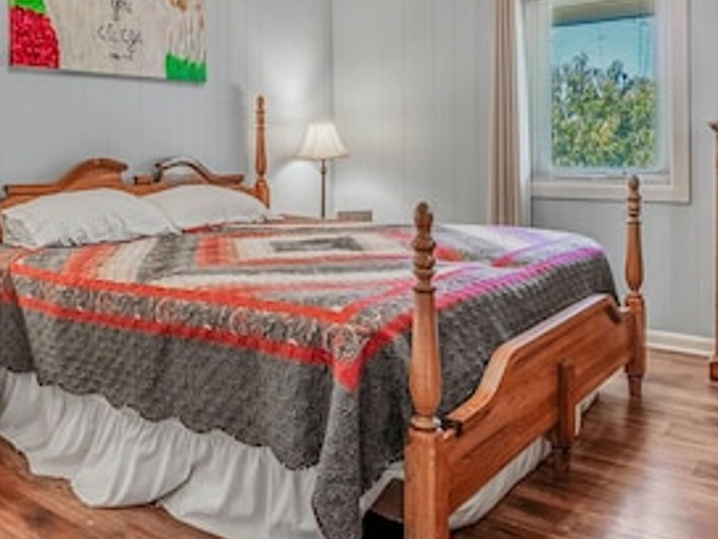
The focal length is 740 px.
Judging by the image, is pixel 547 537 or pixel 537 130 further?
pixel 537 130

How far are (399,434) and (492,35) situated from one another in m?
3.38

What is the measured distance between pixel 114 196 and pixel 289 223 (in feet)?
3.21

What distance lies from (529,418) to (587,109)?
9.07 feet

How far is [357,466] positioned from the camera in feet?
6.47

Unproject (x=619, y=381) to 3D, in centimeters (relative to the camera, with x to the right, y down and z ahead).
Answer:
(124, 51, 393)

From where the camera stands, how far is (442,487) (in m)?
2.00

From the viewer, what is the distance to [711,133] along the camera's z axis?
425 cm

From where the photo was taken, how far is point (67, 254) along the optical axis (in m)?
2.96

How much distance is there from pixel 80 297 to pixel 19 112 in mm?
1376

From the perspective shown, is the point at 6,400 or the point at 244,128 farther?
the point at 244,128

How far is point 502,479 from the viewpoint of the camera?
2573 millimetres

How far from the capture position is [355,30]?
5367mm

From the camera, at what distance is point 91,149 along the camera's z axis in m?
3.78

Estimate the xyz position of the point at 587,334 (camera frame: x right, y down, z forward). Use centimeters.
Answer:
(83, 22, 298)

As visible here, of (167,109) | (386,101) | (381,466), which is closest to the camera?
(381,466)

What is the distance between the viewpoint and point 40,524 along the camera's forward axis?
231cm

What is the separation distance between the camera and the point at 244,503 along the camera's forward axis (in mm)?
2282

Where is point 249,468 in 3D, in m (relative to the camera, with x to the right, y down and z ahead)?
(-0.34, 0.57, 2.28)

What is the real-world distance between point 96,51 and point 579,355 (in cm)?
273

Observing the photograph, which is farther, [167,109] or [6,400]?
[167,109]

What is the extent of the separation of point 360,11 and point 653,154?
2233mm

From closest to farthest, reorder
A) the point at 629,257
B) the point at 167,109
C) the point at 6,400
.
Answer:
the point at 6,400 < the point at 629,257 < the point at 167,109
